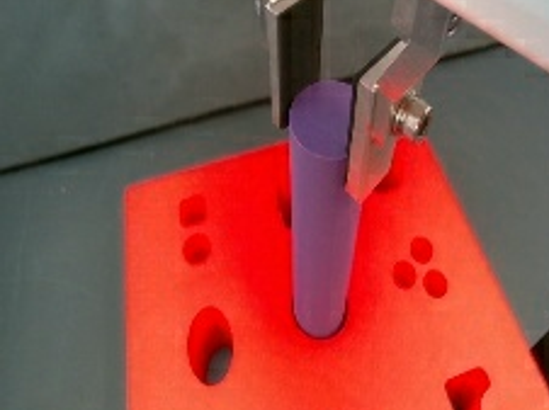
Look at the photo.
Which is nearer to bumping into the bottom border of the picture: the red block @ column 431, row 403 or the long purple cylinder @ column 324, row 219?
the red block
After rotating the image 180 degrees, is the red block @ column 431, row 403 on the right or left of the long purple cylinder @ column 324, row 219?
left
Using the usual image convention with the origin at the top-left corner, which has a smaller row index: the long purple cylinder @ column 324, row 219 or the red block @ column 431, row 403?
the long purple cylinder
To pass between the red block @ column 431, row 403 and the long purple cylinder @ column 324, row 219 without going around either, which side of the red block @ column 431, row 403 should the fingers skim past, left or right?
left
